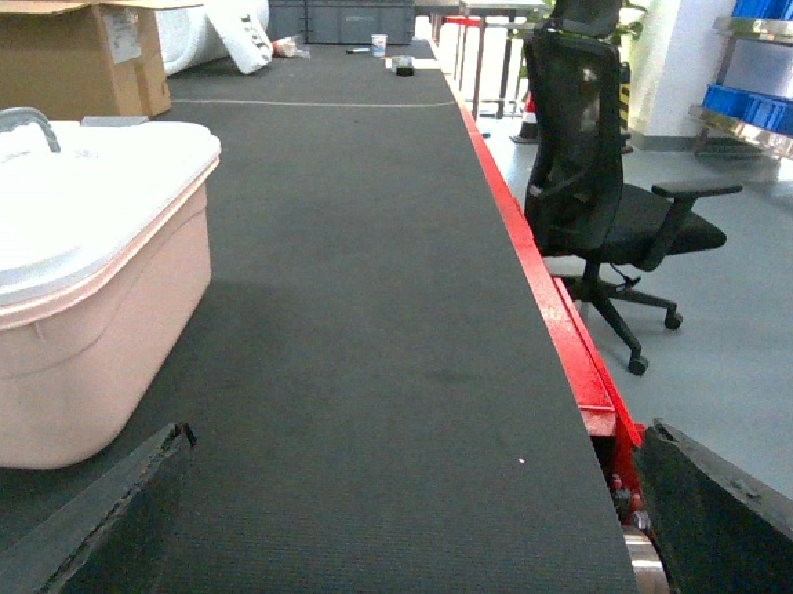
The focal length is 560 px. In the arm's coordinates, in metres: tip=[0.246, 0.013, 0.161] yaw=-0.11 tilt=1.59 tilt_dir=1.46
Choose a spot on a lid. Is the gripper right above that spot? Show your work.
Lid: pixel (53, 217)
Where the gripper would land: below the picture
Error right in the picture ≈ -0.197 m
Error up in the picture ≈ 0.237 m
Picture right, in the arm's axes = (cos(yaw), sin(yaw)) = (cos(-0.11), sin(-0.11)) = (0.994, -0.110)
Picture up, in the arm's axes = (-sin(yaw), cos(yaw)) = (0.110, 0.994)
Move = error right × picture right + error up × picture up = -0.197 × (0.994, -0.110) + 0.237 × (0.110, 0.994) = (-0.170, 0.257) m
New position = tip + move = (0.246, 0.013) + (-0.170, 0.257) = (0.076, 0.270) m
Distance to move = √((-0.170)² + 0.257²) = 0.308 m
Lined up (within 0.02 m)? 0.308 ≥ 0.02, so no
